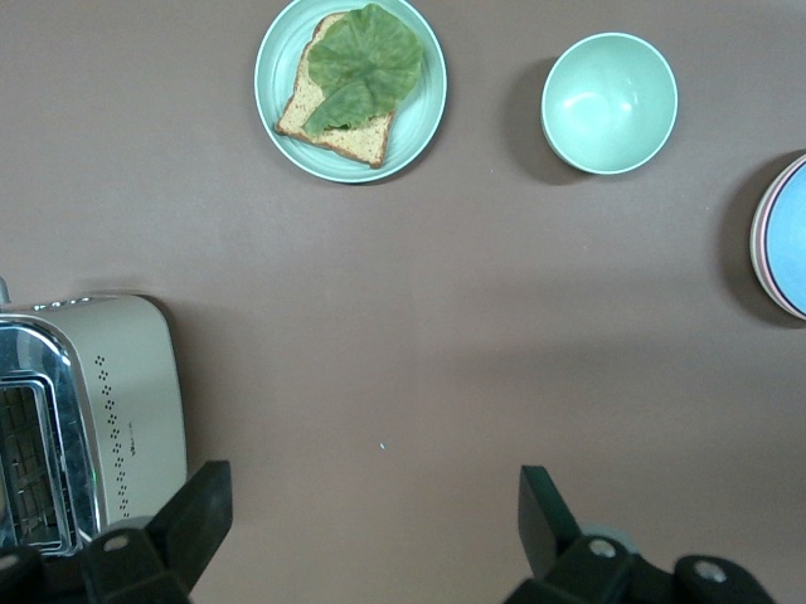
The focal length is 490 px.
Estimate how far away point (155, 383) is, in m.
0.499
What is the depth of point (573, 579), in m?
0.097
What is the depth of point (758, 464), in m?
0.583
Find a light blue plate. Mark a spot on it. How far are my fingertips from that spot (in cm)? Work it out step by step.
Where the fingertips would meet: at (376, 491), depth ≈ 16.4 cm
Light blue plate: at (787, 214), depth ≈ 51.8 cm
Ahead = object depth - fingertip depth = 51.8 - 16.4 = 35.4 cm
Right of the fingertips ≈ 41.8 cm
Down from the fingertips ≈ -16.2 cm
Total distance = sqrt(ahead^2 + right^2 + down^2) = sqrt(35.4^2 + 41.8^2 + (-16.2)^2) = 57.1 cm
